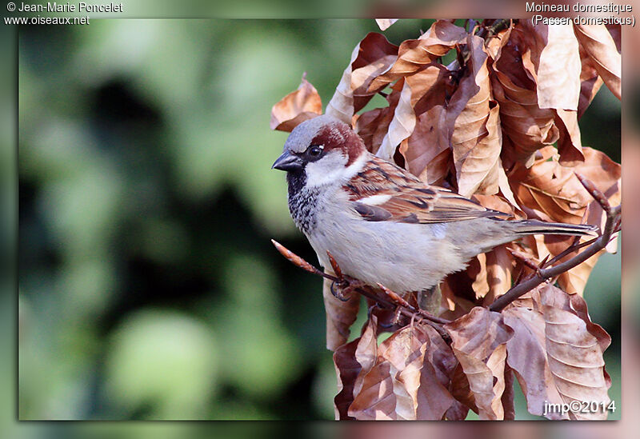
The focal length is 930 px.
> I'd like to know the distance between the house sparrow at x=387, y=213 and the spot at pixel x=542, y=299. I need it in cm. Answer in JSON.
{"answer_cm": 8.8}
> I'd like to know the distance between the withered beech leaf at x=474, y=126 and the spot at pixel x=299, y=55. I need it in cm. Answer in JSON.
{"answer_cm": 14.3}
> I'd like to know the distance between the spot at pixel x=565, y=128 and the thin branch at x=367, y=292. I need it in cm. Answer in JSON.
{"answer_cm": 11.2}
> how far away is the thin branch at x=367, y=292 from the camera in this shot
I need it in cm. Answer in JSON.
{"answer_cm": 41.5}
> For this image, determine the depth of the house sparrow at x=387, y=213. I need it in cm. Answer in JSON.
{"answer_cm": 45.0}
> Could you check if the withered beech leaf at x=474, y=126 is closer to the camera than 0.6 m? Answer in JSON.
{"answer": true}
